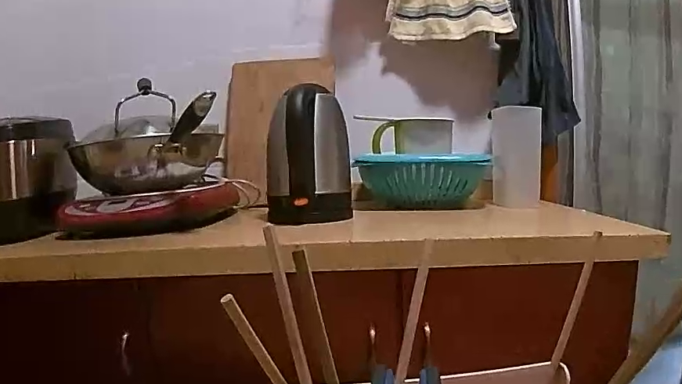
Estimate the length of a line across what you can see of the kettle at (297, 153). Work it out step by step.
Actual size ≈ 13.5 cm
Edge pixels: (267, 155), (348, 152)
Size in the image = √((348 - 267)² + (155 - 152)²) = 81 px
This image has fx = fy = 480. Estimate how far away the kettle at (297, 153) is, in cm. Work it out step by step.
Distance = focal length · actual size / size in the image = 480 · 13.5 / 81 = 80.0 cm
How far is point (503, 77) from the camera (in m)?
1.10
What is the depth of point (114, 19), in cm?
98.5
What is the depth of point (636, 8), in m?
1.39
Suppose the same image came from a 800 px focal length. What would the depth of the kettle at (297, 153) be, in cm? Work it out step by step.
Distance = focal length · actual size / size in the image = 800 · 13.5 / 81 = 133.3 cm
